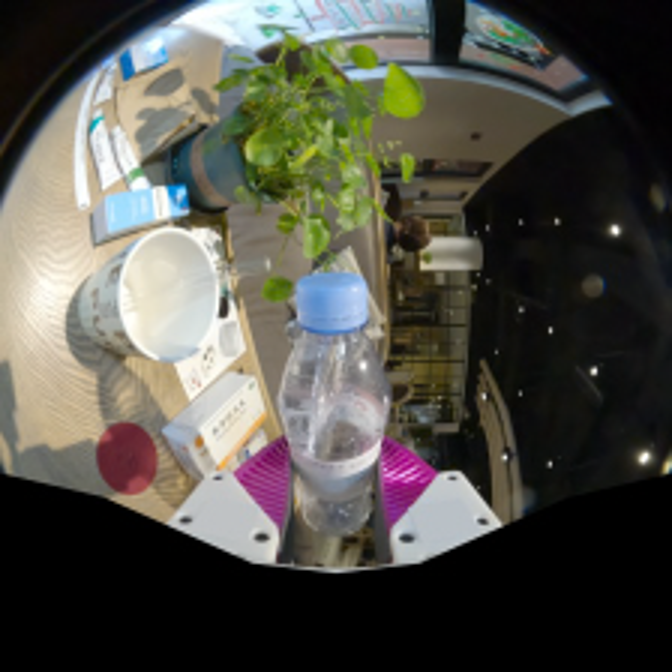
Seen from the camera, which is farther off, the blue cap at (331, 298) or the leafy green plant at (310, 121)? the leafy green plant
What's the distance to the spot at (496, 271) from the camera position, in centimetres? 439 cm
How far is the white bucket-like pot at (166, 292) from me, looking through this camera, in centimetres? 16 cm
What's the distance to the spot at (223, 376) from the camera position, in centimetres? 36 cm
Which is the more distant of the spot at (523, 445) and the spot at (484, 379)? the spot at (484, 379)
